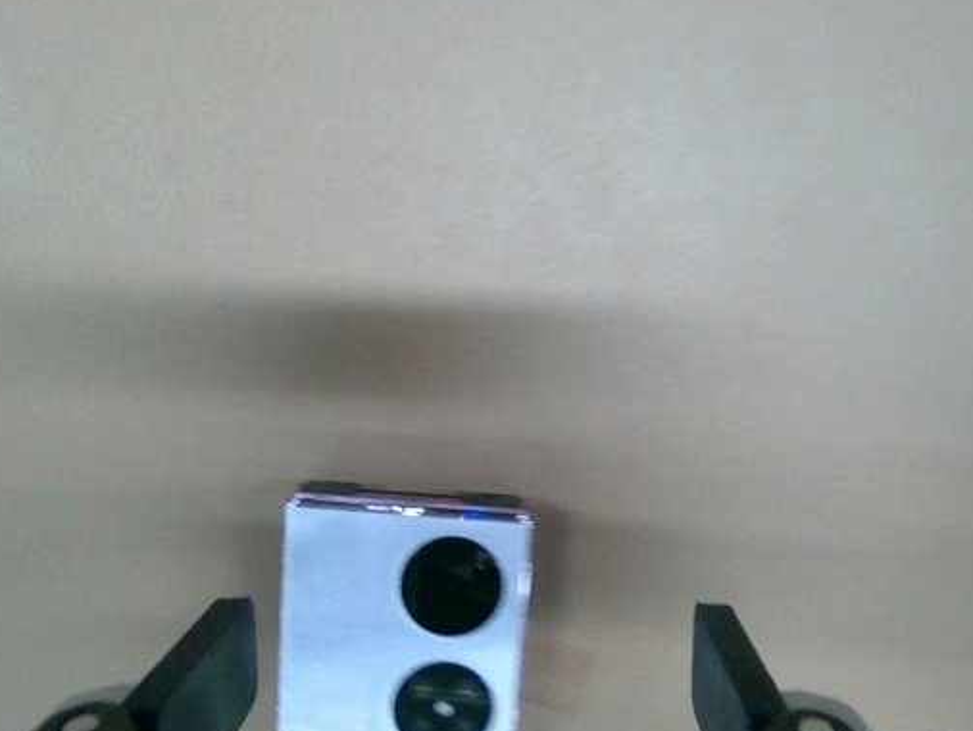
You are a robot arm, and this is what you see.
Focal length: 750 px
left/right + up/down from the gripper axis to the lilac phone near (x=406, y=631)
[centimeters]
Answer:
2.7 cm to the left; 3.6 cm down
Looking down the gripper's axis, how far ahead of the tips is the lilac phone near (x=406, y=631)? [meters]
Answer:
about 0.063 m
